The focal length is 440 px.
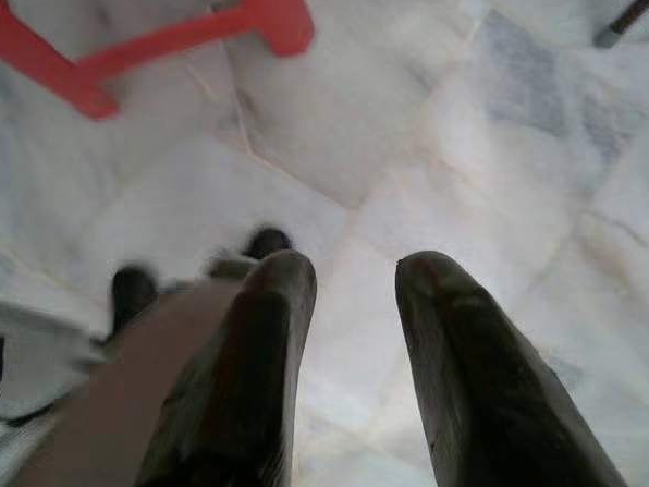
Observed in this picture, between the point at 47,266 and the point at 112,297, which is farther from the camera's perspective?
the point at 47,266

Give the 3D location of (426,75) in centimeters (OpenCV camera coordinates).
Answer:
(14.2, -23.5, 59.8)

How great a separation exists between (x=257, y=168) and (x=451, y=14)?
34.3cm

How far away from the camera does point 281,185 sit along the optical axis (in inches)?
24.23

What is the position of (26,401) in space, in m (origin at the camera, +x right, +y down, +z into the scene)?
(-0.215, 0.114, 0.317)

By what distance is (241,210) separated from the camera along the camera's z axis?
0.62 metres

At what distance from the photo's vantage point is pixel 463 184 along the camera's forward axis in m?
0.61

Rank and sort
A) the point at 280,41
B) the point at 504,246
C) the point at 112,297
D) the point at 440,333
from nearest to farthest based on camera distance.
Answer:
1. the point at 440,333
2. the point at 112,297
3. the point at 280,41
4. the point at 504,246

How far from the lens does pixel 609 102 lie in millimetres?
596

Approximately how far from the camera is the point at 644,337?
0.64 m

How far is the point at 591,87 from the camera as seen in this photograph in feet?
1.95

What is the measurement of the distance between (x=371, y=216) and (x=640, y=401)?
0.50m

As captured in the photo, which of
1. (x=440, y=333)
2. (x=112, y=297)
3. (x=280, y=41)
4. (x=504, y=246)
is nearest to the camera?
(x=440, y=333)

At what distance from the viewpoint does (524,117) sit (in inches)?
23.70

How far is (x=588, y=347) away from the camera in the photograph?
64.1 centimetres

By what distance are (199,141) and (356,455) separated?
51.8 cm

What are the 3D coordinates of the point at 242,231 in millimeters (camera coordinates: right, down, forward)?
(-118, -18, 623)

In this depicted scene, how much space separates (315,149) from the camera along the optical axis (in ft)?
2.00

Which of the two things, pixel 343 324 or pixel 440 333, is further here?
pixel 343 324

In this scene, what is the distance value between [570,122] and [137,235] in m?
0.64

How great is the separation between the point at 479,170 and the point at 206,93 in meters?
0.40

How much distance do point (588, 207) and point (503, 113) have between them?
18.4cm
